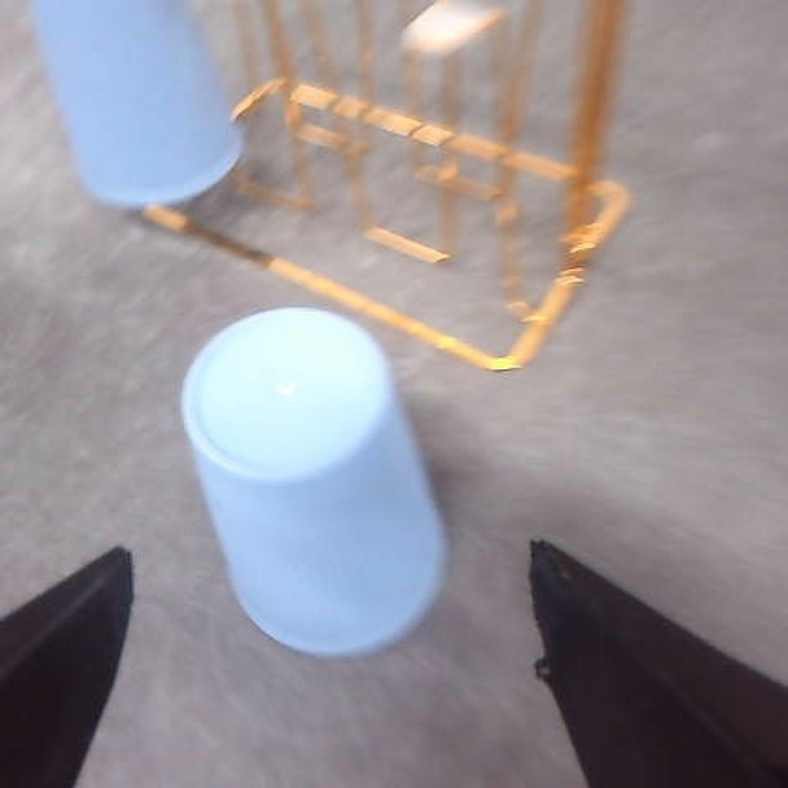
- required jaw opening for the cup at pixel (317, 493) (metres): 0.064
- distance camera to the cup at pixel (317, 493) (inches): 7.5
